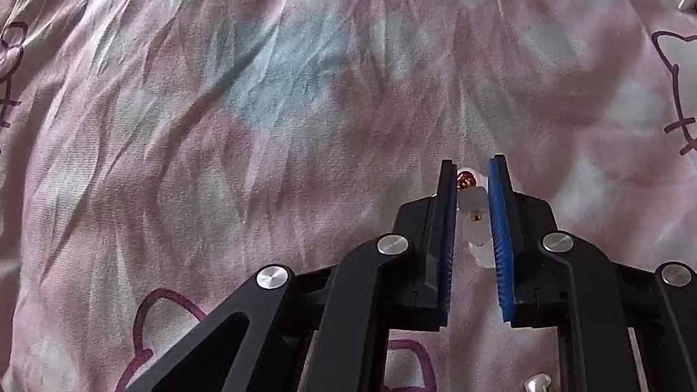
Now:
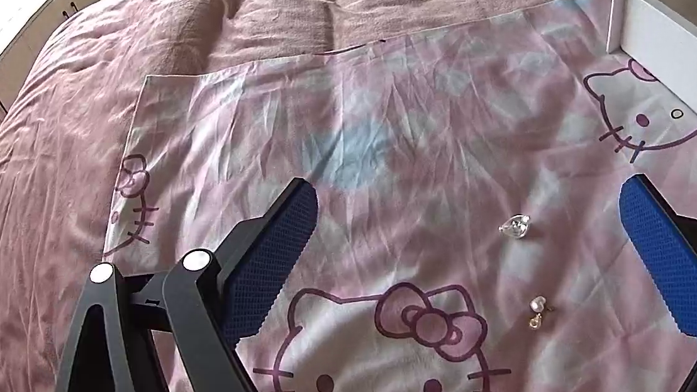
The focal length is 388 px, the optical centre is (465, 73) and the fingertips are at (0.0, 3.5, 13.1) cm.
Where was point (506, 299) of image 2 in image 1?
[489, 373]
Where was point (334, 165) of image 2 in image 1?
[250, 81]
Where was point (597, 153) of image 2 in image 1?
[661, 151]
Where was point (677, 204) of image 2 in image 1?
out of view
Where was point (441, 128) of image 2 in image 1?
[435, 54]
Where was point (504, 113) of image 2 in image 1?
[539, 53]
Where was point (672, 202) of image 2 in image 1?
out of view
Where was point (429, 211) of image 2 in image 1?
[387, 198]
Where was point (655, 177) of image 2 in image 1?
out of view
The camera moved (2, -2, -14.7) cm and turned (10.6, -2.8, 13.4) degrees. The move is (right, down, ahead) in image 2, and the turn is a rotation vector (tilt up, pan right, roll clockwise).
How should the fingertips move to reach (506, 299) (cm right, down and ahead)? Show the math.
Match in image 1: (489, 373)
Lens distortion: too large to triangulate
Depth ≈ 25.5 cm
Right of the camera ≈ 3.1 cm
Down from the camera ≈ 17.0 cm
From the fingertips = (right, down, depth) - fingertips = (3.1, 17.0, 25.5) - (0.0, 3.5, 13.1) = (3.1, 13.5, 12.4) cm
Is that point where the fingertips would close? no
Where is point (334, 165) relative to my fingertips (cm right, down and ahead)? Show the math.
Match in image 1: (250, 81)
Lens distortion: too large to triangulate
Depth ≈ 33.4 cm
Right of the camera ≈ -12.0 cm
Down from the camera ≈ 8.4 cm
From the fingertips = (right, down, depth) - fingertips = (-12.0, 8.4, 33.4) - (0.0, 3.5, 13.1) = (-12.0, 4.9, 20.3) cm
Is that point where the fingertips would close? no
